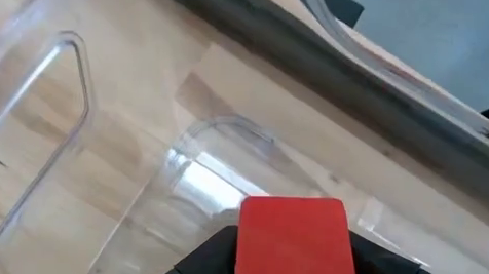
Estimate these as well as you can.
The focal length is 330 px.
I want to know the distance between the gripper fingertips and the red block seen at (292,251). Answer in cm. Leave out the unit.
2.4

